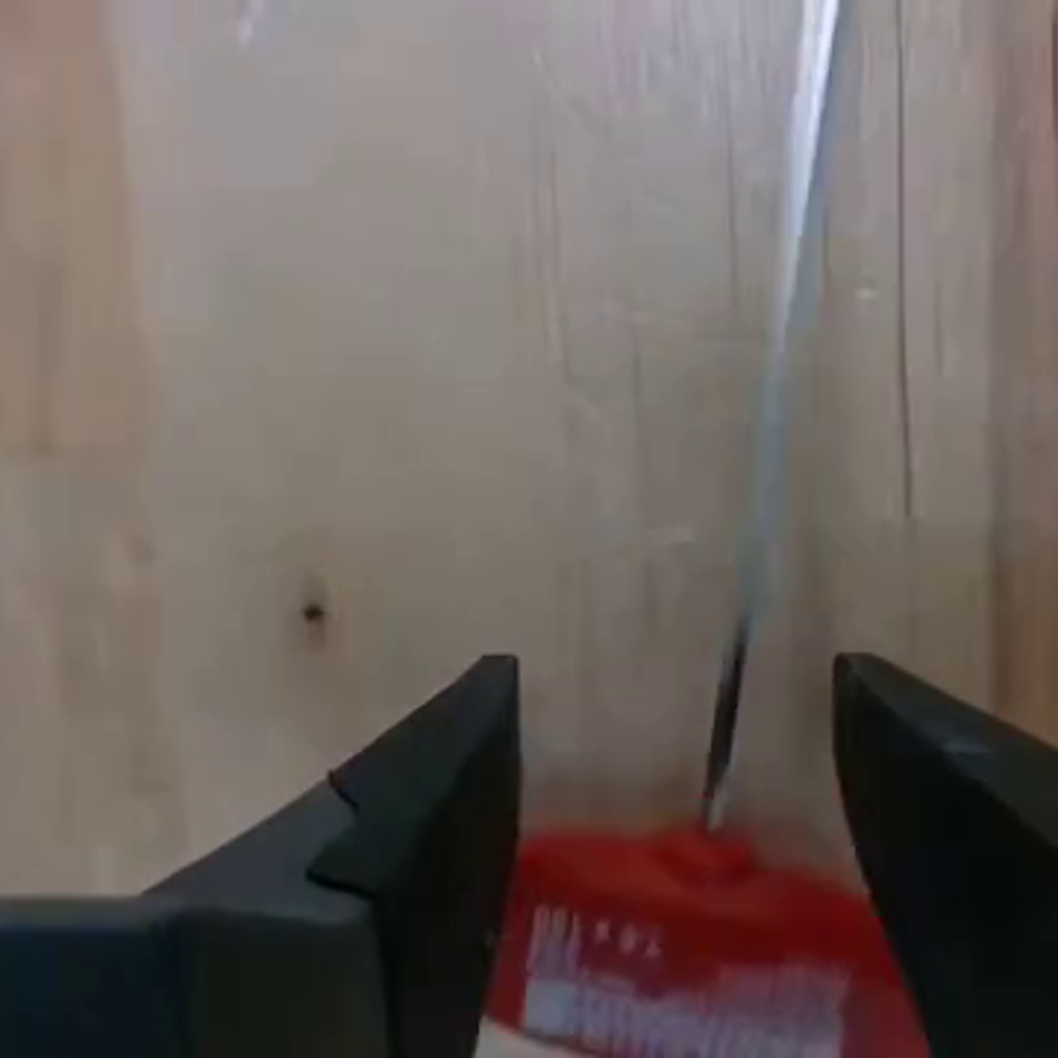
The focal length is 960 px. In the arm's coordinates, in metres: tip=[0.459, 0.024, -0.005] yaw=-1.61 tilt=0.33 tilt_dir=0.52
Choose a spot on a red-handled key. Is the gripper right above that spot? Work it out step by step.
Red-handled key: at (683, 927)
Where the gripper would land: (690, 703)
Error right in the image: about -0.001 m
Error up in the image: about -0.023 m
Image right, in the arm's axes = (cos(yaw), sin(yaw)) = (cos(-1.61), sin(-1.61)) = (-0.039, -0.999)
Image up, in the arm's axes = (-sin(yaw), cos(yaw)) = (0.999, -0.039)
Move = error right * image right + error up * image up = -0.001 * (-0.039, -0.999) + (-0.023) * (0.999, -0.039) = (-0.023, 0.002) m
Goal = tip + move = (0.459, 0.024) + (-0.023, 0.002) = (0.436, 0.026) m
Length of the move = sqrt((-0.023)^2 + 0.002^2) = 0.023 m
Lined up (within 0.02 m)? 0.023 >= 0.02, so no
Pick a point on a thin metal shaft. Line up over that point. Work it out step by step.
Thin metal shaft: at (774, 442)
Where the gripper would land: (690, 703)
Error right in the image: about 0.009 m
Error up in the image: about 0.030 m
Image right, in the arm's axes = (cos(yaw), sin(yaw)) = (cos(-1.61), sin(-1.61)) = (-0.039, -0.999)
Image up, in the arm's axes = (-sin(yaw), cos(yaw)) = (0.999, -0.039)
Move = error right * image right + error up * image up = 0.009 * (-0.039, -0.999) + 0.030 * (0.999, -0.039) = (0.030, -0.010) m
Goal = tip + move = (0.459, 0.024) + (0.030, -0.010) = (0.489, 0.014) m
Length of the move = sqrt(0.030^2 + (-0.010)^2) = 0.032 m
Lined up to begin with (within 0.02 m)? 0.032 >= 0.02, so no
